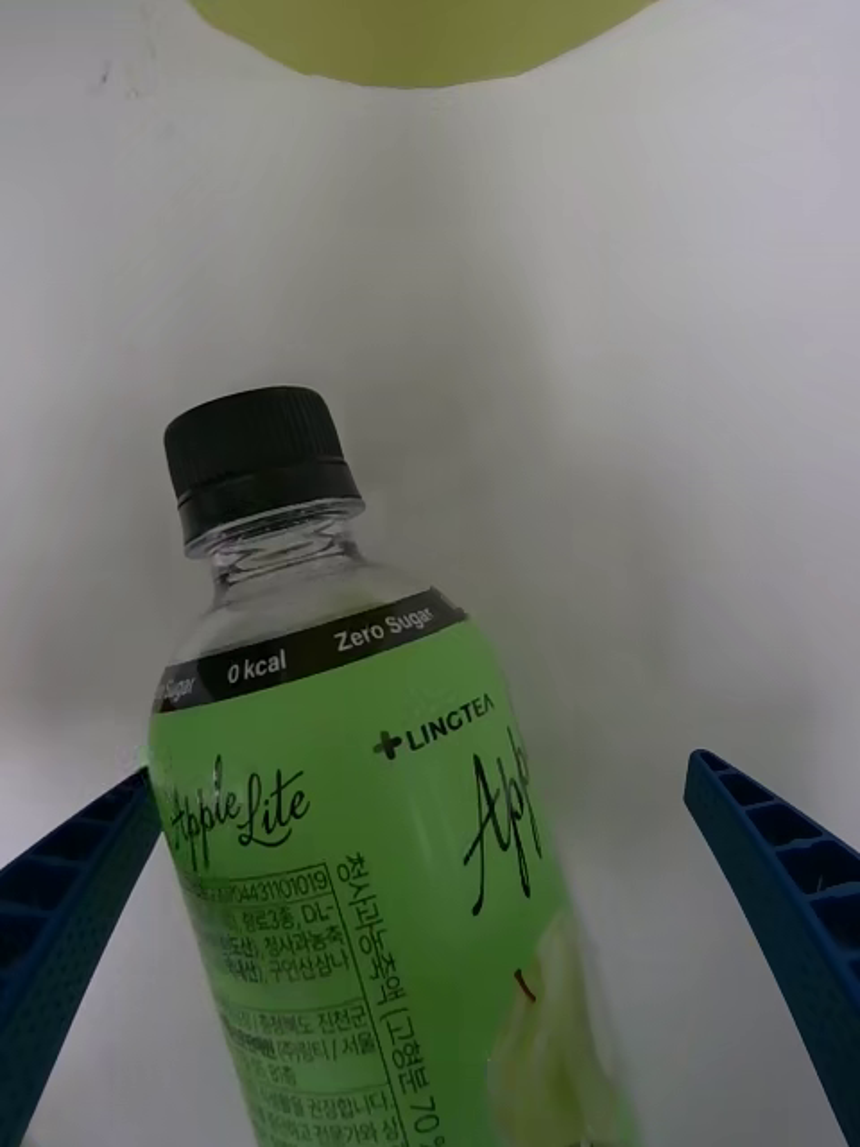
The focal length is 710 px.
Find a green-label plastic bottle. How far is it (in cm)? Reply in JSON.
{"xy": [377, 843], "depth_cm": 9.7}
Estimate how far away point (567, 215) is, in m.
0.156
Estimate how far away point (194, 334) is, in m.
0.162
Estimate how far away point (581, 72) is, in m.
0.155
